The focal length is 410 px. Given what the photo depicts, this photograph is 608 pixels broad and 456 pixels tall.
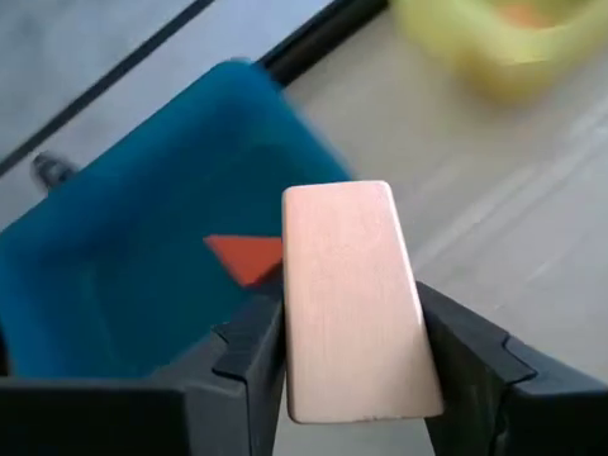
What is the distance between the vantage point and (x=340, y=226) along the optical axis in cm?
10.3

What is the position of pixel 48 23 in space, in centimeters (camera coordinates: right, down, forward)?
(-113.2, -90.6, 178.4)

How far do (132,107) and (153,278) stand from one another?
1404 millimetres

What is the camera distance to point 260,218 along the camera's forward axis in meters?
0.26

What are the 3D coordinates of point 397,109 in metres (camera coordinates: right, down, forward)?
(0.060, -0.076, 0.267)

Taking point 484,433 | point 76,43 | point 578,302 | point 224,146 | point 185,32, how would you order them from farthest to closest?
1. point 76,43
2. point 185,32
3. point 224,146
4. point 578,302
5. point 484,433

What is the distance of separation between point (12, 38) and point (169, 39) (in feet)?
2.84

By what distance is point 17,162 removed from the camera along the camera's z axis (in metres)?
1.53

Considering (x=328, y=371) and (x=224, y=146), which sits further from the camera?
(x=224, y=146)

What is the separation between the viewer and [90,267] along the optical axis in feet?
0.90

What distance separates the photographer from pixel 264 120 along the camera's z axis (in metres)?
0.26

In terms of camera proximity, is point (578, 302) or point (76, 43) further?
point (76, 43)

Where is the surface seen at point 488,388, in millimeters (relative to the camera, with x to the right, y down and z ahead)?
(28, 24, 62)

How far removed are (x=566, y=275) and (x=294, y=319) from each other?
18.6 cm

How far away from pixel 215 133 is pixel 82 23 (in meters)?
1.89

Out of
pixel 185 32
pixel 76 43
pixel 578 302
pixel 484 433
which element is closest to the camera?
pixel 484 433

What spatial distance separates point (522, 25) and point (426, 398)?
10.64 inches

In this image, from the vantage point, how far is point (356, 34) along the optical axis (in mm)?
293

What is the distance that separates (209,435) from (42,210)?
23.0cm

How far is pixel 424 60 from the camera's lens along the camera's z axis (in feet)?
0.90

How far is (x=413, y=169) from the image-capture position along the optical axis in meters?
0.25

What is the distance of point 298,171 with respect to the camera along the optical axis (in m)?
0.27

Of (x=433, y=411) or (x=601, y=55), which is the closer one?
(x=433, y=411)
